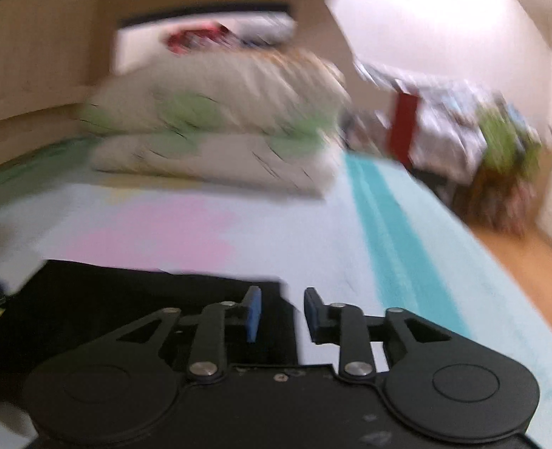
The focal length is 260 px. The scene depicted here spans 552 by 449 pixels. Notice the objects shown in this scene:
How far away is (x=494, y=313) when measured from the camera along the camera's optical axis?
9.69 inches

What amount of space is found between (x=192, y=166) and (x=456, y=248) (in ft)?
1.818

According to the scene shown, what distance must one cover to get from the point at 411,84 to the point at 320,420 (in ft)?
6.879

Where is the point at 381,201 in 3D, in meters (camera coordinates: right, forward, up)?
(0.237, 0.555, 0.053)

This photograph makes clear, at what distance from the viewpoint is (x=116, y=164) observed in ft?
1.811

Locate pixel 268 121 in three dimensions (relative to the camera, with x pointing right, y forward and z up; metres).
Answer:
(-0.016, 0.506, 0.210)

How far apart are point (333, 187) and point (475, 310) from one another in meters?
0.418

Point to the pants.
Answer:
[133, 290]

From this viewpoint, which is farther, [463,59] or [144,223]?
[463,59]

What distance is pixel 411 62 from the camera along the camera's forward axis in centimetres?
146.6

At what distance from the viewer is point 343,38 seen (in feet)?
2.542

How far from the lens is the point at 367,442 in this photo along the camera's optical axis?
33 mm

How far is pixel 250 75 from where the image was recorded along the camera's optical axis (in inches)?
18.71

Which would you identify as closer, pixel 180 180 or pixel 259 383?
pixel 259 383

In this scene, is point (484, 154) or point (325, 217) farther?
point (484, 154)

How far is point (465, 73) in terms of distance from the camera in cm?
136.8

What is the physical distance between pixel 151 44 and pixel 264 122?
4.716ft

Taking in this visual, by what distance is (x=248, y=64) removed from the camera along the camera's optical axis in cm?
48.0
